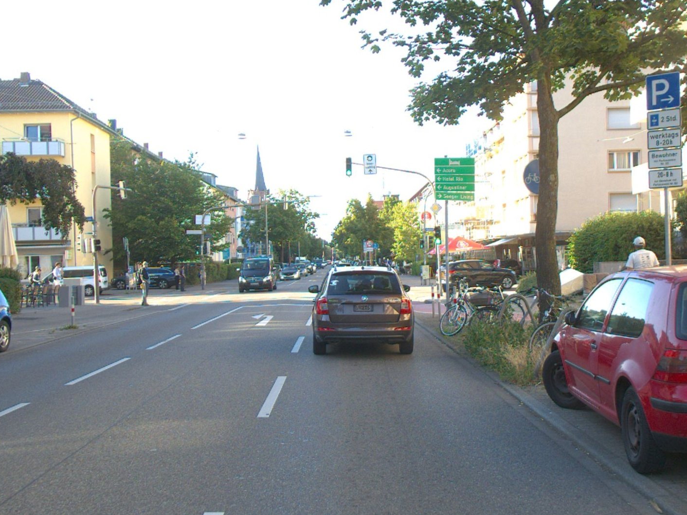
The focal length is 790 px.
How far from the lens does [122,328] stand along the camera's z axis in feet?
68.6

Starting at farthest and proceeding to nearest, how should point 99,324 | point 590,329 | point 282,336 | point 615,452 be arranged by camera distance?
point 99,324 → point 282,336 → point 590,329 → point 615,452

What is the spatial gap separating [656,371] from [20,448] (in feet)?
16.8

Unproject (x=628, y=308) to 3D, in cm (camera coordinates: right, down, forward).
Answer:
(227, 39, 620)

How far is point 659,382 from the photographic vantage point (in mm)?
5306

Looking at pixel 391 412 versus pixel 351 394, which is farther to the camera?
pixel 351 394

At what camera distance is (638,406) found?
5727 mm

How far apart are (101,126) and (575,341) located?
58233 millimetres

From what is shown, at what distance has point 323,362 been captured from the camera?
40.4ft

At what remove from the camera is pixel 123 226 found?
60.5 m

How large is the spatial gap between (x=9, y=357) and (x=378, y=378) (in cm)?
814

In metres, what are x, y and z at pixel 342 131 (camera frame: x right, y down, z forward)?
(-0.04, -6.89, 44.91)

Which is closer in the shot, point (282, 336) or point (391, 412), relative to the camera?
point (391, 412)

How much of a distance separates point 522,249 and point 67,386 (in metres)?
51.0

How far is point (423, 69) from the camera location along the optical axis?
11.6 m

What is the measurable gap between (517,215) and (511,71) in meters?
45.8

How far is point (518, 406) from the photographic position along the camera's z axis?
335 inches

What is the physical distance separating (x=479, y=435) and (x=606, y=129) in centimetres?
5003

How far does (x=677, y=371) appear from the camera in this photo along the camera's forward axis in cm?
511

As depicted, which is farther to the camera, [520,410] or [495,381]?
[495,381]

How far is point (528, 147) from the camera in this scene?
5301 cm

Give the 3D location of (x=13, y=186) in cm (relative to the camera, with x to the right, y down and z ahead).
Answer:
(-1118, -231, 2689)

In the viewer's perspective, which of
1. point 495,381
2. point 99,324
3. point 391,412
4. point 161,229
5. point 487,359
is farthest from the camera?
point 161,229
